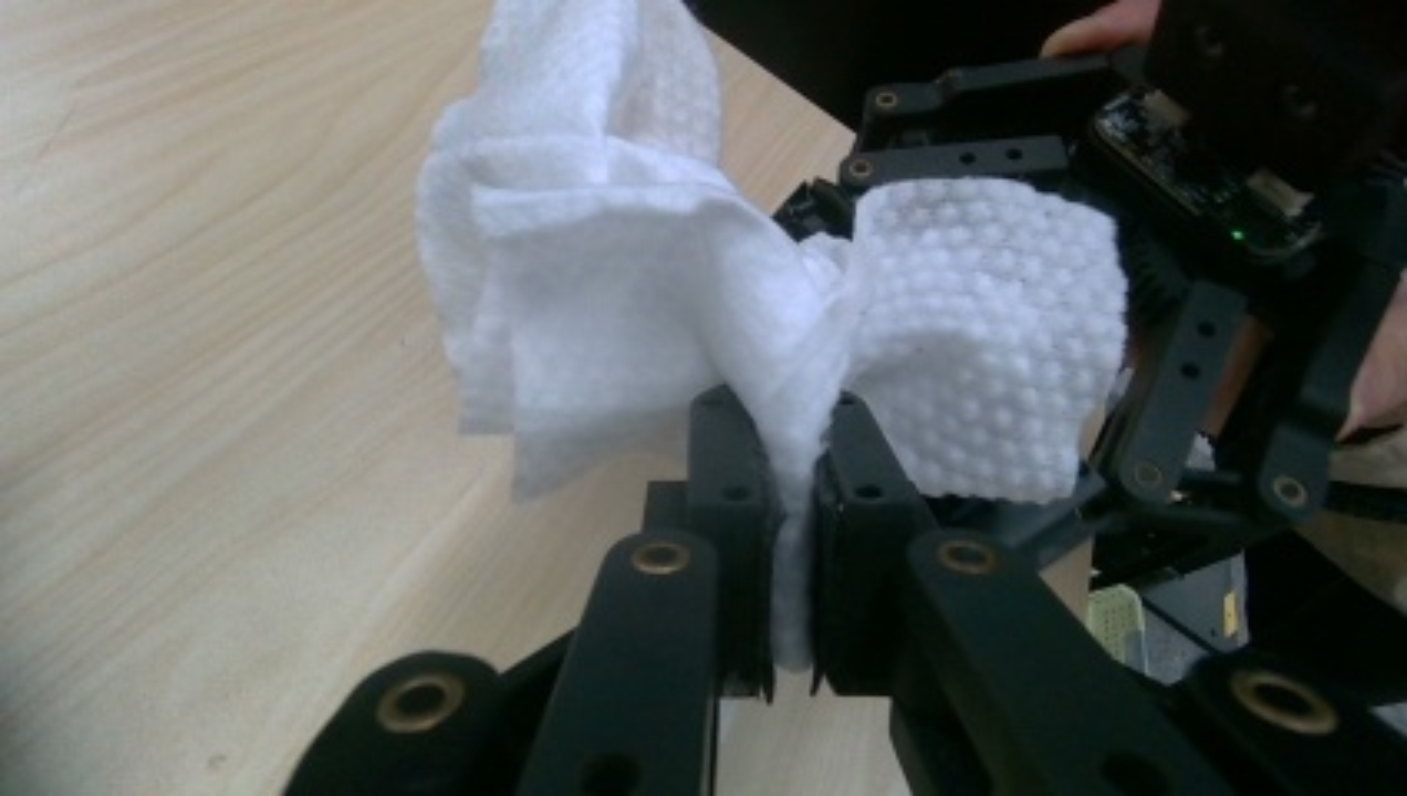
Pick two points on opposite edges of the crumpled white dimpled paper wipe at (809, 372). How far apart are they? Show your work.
Real size ≈ 10.3 cm
Edge pixels: (420, 178), (1058, 497)
Apparent size = √((1058 - 420)² + (497 - 178)²) = 713 px
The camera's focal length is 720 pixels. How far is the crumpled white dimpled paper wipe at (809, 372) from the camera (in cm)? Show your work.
Depth = focal length × real size / apparent size = 720 × 10.3 / 713 = 10.4 cm
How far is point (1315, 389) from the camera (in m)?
0.122
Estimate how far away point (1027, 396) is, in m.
0.099
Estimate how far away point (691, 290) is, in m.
0.099
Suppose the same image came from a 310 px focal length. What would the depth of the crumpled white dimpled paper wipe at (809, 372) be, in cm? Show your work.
Depth = focal length × real size / apparent size = 310 × 10.3 / 713 = 4.5 cm
